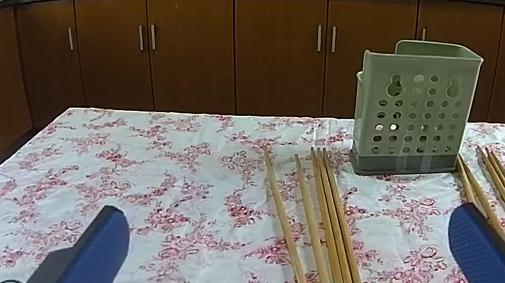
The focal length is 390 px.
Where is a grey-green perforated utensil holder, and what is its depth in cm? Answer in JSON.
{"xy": [416, 91], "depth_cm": 38.2}
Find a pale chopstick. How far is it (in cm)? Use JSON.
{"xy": [284, 221], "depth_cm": 33.4}
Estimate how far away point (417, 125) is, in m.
0.398
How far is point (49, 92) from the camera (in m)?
1.612
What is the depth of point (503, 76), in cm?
154.2
